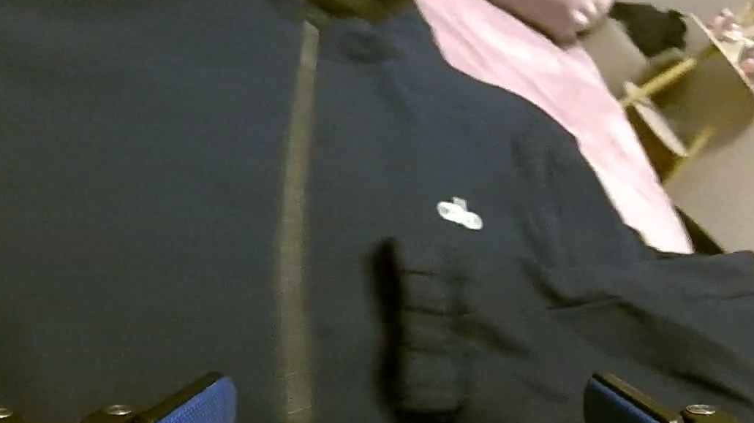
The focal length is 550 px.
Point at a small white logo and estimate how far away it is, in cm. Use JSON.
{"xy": [458, 212], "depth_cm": 32.5}
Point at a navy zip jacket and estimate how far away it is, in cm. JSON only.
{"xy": [113, 128], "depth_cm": 20.7}
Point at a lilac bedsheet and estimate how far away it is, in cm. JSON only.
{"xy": [552, 77], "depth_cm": 65.8}
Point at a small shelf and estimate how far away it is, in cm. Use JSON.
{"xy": [698, 91], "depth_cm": 205.5}
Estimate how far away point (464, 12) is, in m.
0.60
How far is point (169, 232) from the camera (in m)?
0.20
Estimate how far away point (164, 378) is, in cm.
16.4
